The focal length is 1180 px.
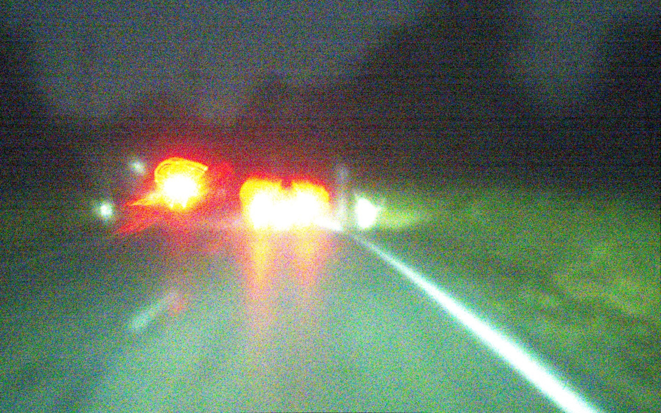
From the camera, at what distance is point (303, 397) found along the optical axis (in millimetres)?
8440

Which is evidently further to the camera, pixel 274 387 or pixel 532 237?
pixel 532 237

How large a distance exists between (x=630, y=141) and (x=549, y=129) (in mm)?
11675

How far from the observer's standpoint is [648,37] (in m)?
30.6

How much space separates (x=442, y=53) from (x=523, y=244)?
17.9 metres

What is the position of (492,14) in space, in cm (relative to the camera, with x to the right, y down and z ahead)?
(631, -716, 4538)

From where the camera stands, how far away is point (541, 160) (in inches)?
1562

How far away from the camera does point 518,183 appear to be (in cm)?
4187

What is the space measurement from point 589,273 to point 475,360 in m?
12.5

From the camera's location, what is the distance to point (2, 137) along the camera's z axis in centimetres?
4575

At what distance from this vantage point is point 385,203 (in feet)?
143

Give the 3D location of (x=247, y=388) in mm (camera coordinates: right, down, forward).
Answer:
(-605, 1373, 8782)

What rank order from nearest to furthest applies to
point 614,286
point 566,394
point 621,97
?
point 566,394, point 614,286, point 621,97

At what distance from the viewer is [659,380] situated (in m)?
10.1

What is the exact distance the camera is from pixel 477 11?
151 ft

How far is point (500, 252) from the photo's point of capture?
99.9ft

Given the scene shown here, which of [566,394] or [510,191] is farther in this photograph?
[510,191]

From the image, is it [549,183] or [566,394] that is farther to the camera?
[549,183]

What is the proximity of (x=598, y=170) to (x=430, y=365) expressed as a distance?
22.7 metres

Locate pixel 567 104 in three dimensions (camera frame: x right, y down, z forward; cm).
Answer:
(727, -296, 3591)

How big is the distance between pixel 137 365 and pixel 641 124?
1874 centimetres

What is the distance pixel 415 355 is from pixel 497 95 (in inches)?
1441

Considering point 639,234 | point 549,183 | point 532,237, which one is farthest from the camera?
point 549,183
